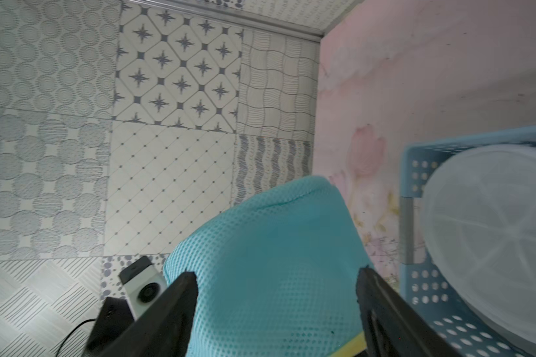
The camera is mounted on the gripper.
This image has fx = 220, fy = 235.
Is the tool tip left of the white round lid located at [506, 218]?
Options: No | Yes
Yes
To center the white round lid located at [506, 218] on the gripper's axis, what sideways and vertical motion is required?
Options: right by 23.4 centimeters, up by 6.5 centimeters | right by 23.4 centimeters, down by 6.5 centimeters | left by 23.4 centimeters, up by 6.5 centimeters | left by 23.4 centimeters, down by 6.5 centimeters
right by 23.4 centimeters, down by 6.5 centimeters
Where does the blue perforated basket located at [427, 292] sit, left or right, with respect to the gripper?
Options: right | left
right
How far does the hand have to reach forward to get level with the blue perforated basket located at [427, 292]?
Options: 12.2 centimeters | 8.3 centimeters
12.2 centimeters
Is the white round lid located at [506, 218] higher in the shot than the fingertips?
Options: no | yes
yes
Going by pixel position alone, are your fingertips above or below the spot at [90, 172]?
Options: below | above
below
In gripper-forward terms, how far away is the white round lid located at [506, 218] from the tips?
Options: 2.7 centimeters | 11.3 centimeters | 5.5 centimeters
11.3 centimeters
